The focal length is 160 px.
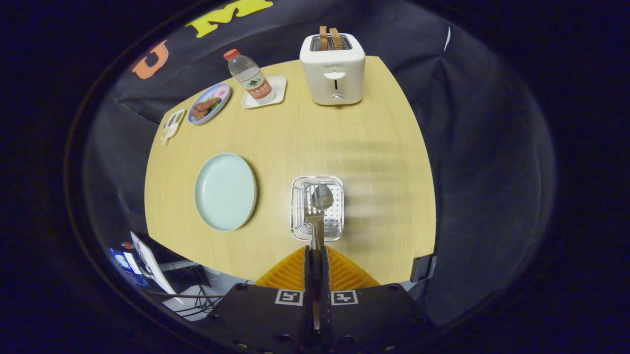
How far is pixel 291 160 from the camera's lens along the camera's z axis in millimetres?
347

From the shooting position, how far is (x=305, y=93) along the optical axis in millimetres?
374

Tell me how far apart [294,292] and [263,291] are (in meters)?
0.02

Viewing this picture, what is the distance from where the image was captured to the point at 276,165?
13.75 inches

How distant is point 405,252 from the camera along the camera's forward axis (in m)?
0.27

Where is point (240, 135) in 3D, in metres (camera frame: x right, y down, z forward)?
(-0.213, -0.137, 0.376)

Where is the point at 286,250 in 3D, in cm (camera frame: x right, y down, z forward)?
(-7.3, 17.7, 31.1)

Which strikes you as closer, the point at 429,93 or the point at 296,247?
the point at 296,247

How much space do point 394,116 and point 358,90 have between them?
12.5 cm

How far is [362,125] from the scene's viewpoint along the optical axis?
13.50 inches

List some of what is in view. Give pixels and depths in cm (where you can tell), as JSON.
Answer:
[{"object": "white toaster", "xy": [333, 69], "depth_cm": 21.7}, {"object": "water bottle", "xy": [249, 78]}, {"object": "metal spoon", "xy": [323, 196]}, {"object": "pale green plate", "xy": [225, 191], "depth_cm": 34.5}, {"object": "small patterned plate", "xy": [209, 103], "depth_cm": 39.0}, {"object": "metal fork", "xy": [314, 216]}]

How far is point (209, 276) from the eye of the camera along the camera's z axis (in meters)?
0.96

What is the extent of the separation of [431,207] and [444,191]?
0.315 ft

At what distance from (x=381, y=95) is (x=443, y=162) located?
283 millimetres

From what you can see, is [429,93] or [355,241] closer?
[355,241]

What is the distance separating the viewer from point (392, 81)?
355 mm

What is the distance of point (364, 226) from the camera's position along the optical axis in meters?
0.30
